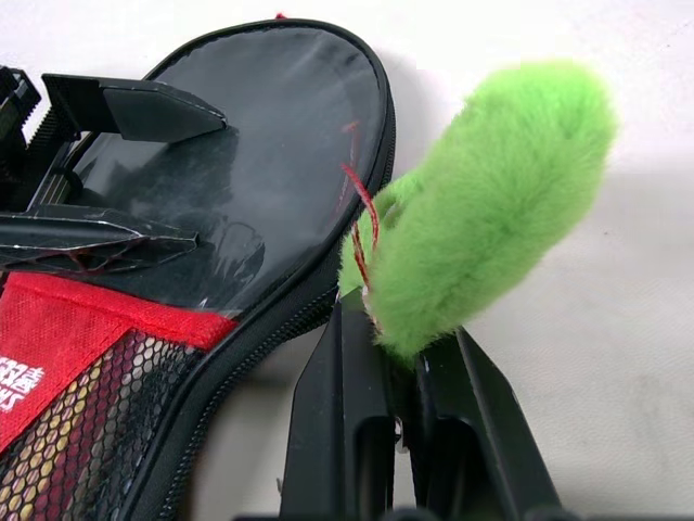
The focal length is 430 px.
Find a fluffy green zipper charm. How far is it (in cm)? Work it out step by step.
Location: (488, 194)
Endpoints: (374, 319), (599, 78)
Span in pixels = √((599 - 374)² + (319 - 78)²) = 330 px
Physical span ≈ 4.7 cm
Depth = focal length · physical span / span in pixels = 430 · 4.7 / 330 = 6.1 cm
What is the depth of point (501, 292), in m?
0.063
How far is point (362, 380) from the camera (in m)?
0.061
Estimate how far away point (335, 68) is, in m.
0.175
